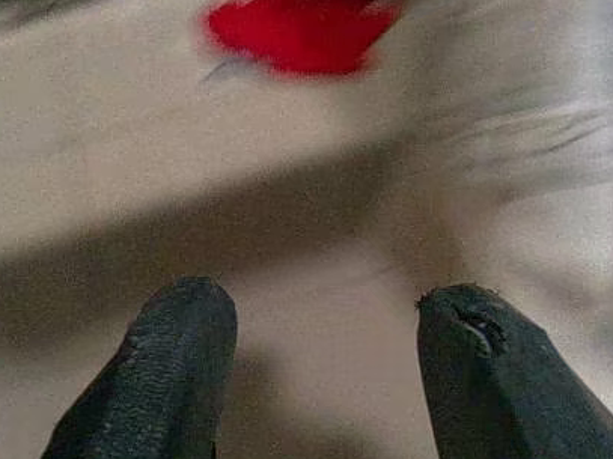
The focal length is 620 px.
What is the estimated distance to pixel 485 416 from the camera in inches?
2.82

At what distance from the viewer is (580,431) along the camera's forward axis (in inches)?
2.49

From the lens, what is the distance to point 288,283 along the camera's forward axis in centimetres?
91.7

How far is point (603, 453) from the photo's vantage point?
61mm

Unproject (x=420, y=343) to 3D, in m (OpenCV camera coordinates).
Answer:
(0.018, 0.019, 0.099)

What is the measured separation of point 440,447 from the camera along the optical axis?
0.285ft

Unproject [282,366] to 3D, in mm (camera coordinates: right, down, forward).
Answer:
(-35, 194, 844)

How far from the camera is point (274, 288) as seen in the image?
36.01 inches

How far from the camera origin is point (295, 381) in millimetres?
832

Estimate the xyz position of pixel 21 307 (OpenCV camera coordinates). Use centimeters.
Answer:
(-44.2, 12.2, 90.9)

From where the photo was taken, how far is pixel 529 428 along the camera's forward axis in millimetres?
64

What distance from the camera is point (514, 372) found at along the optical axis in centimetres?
7.1
